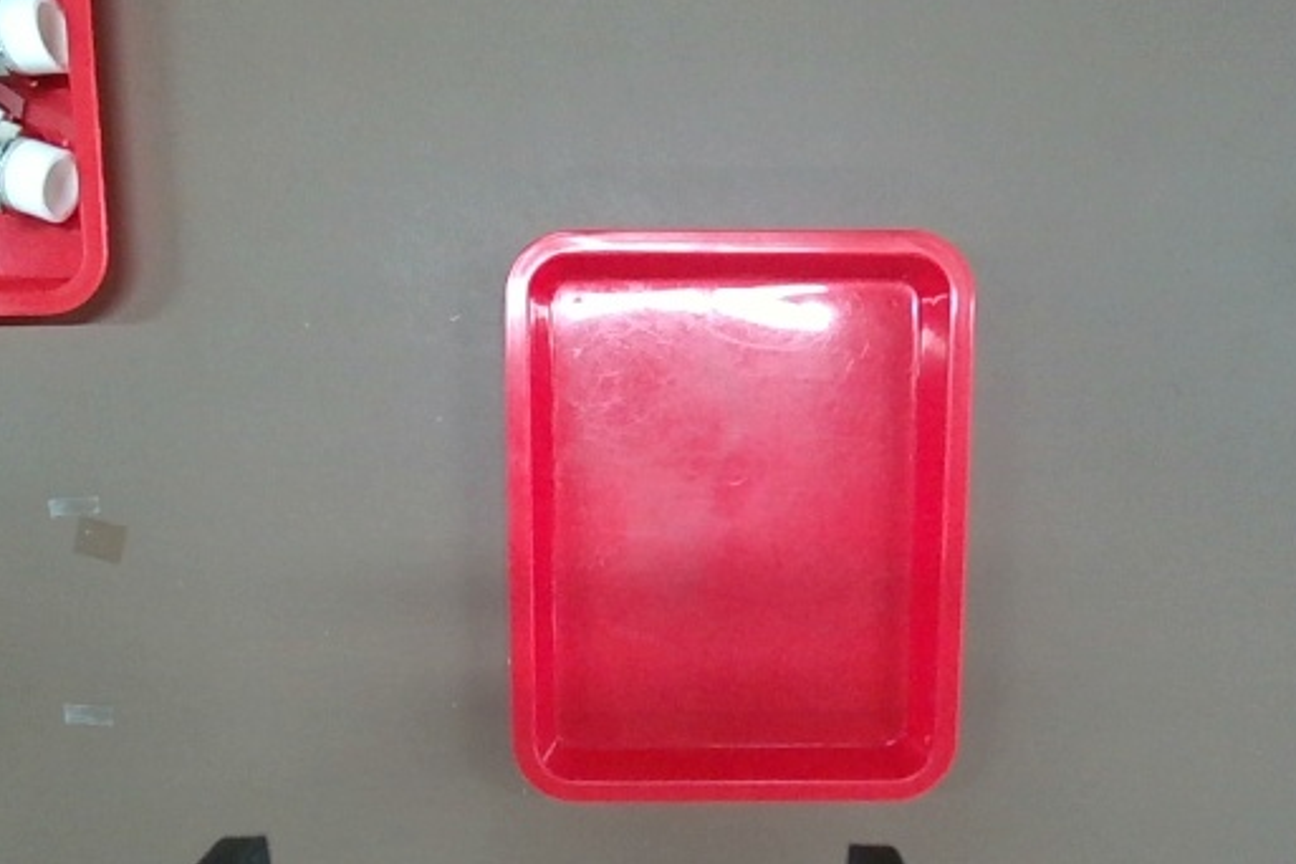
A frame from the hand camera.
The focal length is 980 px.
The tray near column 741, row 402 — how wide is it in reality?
10.3 in
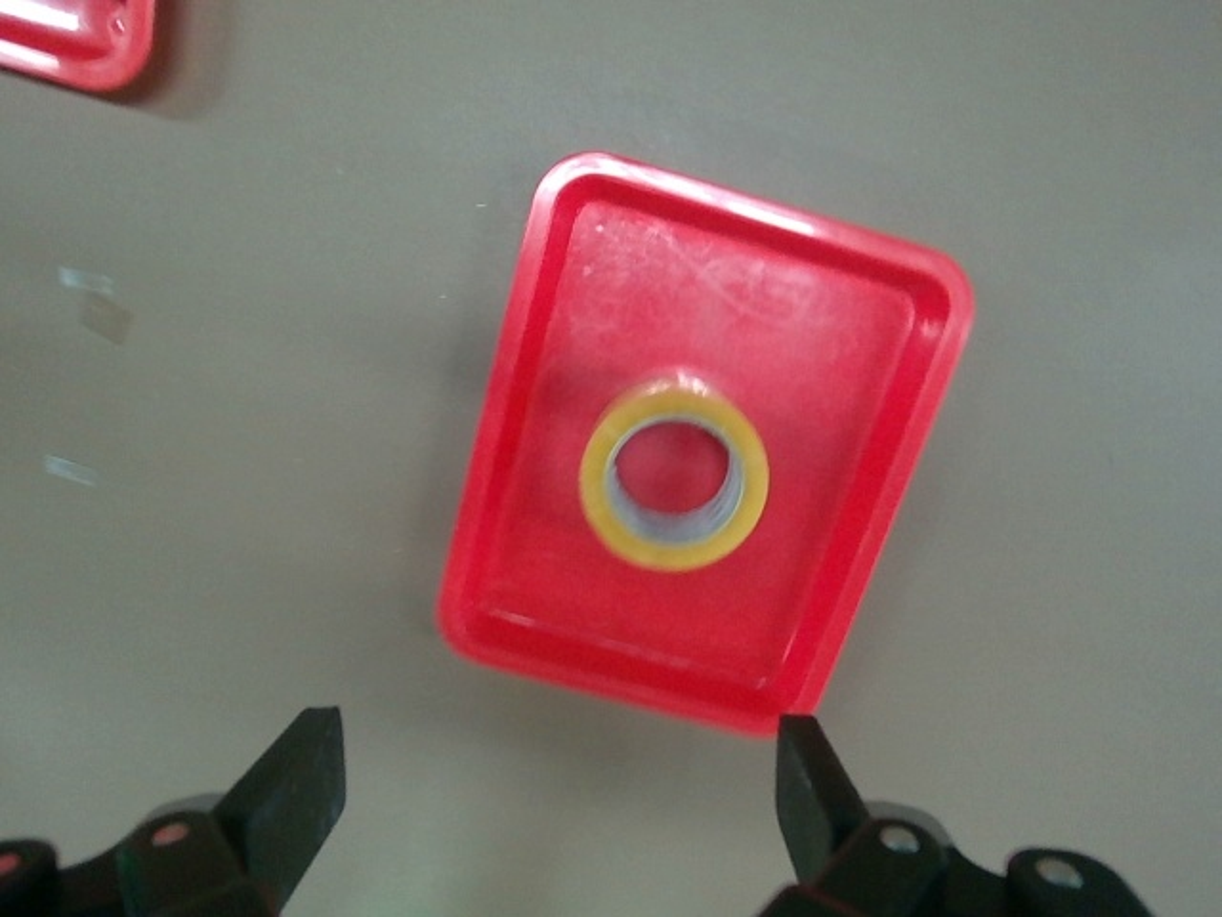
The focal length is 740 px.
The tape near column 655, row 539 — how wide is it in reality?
4.5 in
